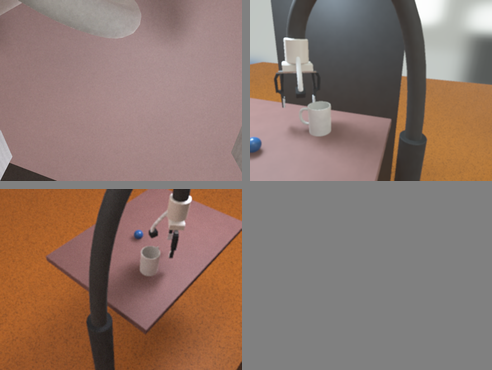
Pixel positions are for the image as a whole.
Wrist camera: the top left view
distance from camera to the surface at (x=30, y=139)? about 18.3 cm
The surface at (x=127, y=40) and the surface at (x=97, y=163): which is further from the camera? the surface at (x=97, y=163)
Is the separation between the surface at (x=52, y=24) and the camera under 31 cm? yes
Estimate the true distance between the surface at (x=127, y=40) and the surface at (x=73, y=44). about 3.5 cm
